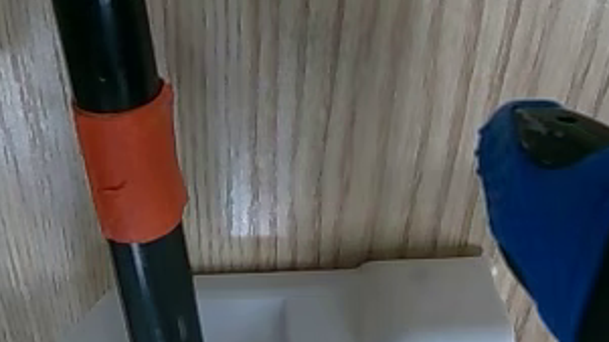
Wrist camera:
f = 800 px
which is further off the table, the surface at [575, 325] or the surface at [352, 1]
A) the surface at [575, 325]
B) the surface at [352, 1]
A
